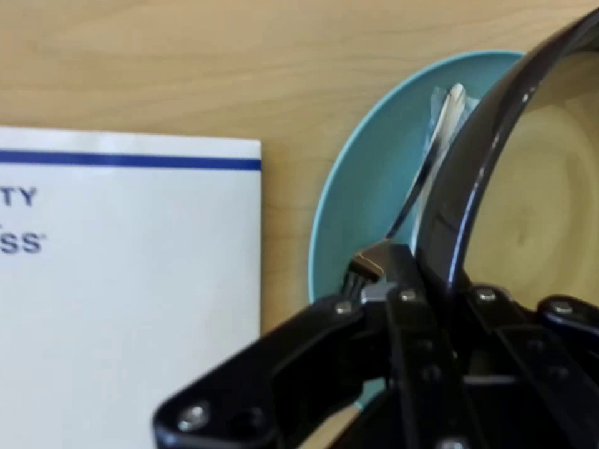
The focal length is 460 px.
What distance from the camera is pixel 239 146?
0.25 m

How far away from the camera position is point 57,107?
222 mm

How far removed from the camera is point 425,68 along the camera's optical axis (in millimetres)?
257

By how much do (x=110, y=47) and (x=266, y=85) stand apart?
7.5cm

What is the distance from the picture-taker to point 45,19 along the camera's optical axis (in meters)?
0.22

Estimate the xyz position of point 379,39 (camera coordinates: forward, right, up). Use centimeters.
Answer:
(25.9, 4.6, 10.6)

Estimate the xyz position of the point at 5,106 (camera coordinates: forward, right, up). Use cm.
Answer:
(21.7, -13.1, 5.3)

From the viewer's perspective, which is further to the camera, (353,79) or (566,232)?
(353,79)

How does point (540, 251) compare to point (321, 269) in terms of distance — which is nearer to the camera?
point (540, 251)

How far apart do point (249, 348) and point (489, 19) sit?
272 mm

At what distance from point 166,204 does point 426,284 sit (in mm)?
149

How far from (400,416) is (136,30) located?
8.44 inches

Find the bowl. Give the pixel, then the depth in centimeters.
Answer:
[569,186], 20.9 centimeters

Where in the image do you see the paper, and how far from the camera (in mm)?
(100,299), 237 mm

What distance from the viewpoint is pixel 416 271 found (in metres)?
0.15

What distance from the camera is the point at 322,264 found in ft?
0.84

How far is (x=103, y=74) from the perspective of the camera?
225 millimetres

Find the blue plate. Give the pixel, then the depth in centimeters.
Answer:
[357, 193], 26.1 centimeters

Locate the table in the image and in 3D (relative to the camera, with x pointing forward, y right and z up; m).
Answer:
[119, 69], at (0.227, -0.086, 0.074)

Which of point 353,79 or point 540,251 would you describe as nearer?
point 540,251

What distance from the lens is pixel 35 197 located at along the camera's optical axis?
22.3 cm
